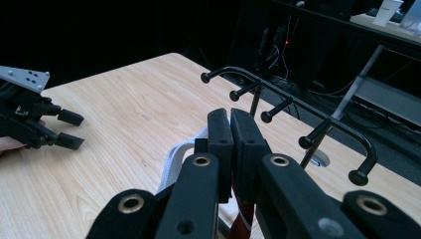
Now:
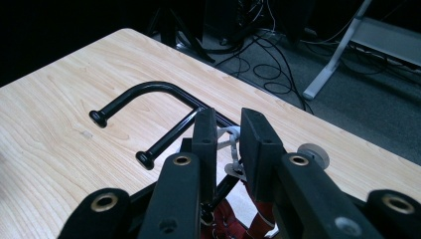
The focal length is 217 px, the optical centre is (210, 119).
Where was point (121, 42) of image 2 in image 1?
[171, 61]
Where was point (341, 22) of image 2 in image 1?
[346, 79]
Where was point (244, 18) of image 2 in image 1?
[261, 65]
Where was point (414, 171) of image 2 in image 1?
[395, 179]
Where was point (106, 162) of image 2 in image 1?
[162, 137]
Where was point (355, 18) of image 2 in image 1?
[359, 76]
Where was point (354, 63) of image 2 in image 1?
[358, 116]
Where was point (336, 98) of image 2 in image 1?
hidden
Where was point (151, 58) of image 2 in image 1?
[194, 75]
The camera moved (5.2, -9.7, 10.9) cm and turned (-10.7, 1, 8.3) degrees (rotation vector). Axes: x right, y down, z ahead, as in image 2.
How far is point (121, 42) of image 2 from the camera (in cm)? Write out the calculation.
Match in image 1: (171, 61)
Lens distortion: small
With the camera's turn undone = (171, 61) rotated by (10.7, -1, -8.3) degrees = (153, 22)
Disparity in x = 153 − 121 = 32 px
Pixels from centre = 153 − 210 = -57 px
Depth = (focal length × move right − pixels from centre × move ahead) / disparity = (217 × 5.2 − (-57) × 10.9) / 32 = (1128.4 − (-621.3)) / 32 = 1749.7 / 32 = 54.7 cm
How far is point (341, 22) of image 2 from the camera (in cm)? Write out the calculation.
Match in image 1: (346, 79)
Lens distortion: small
With the camera's turn undone = (346, 79) rotated by (10.7, -1, -8.3) degrees = (339, 15)
Disparity in y = 15 − 22 = -7 px, too small to triangulate
Estimated depth ≈ 156.1 cm
